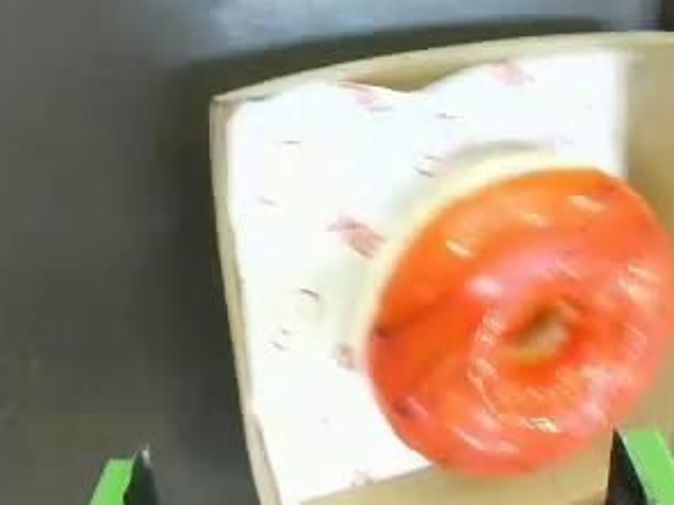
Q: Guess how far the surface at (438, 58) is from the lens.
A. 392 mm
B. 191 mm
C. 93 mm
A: B
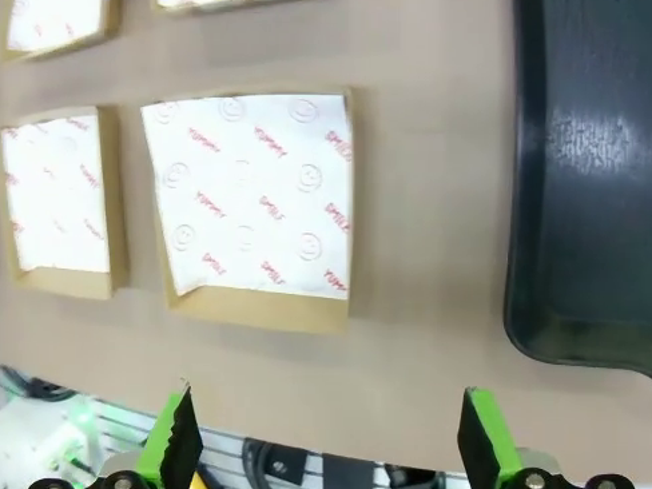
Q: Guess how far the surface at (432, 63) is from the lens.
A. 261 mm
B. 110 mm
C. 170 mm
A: A
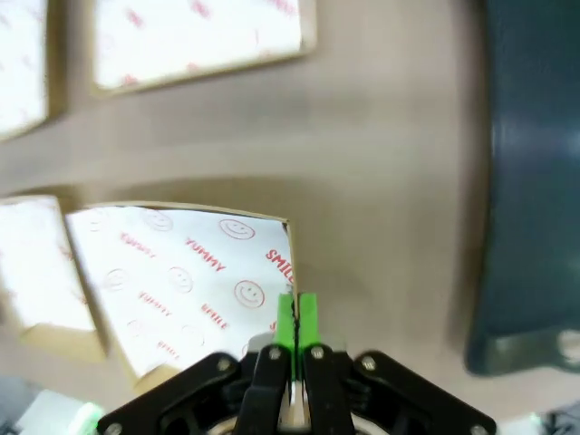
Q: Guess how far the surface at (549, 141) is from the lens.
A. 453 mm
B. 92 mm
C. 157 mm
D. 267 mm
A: C
